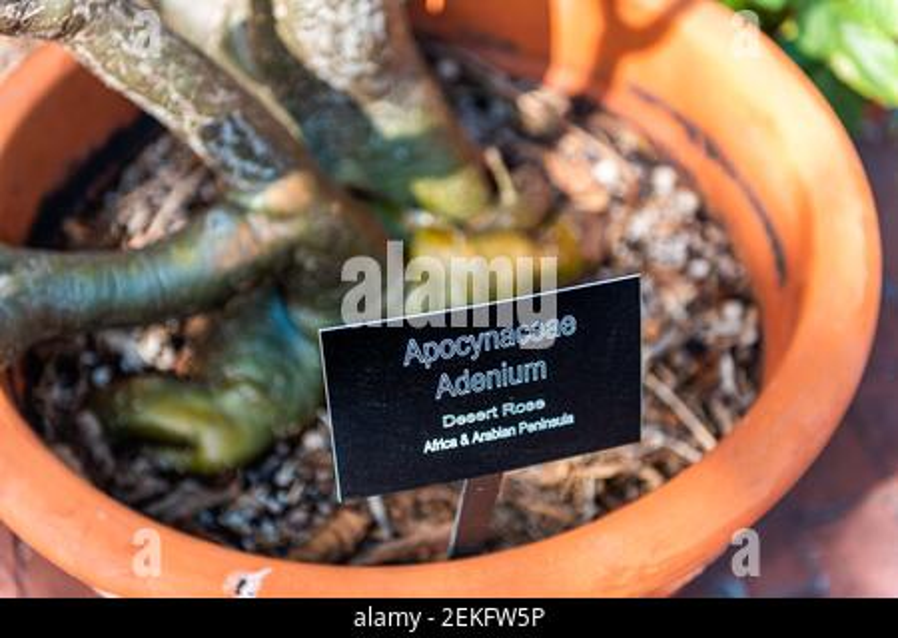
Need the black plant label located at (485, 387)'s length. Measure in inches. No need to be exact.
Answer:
4 inches
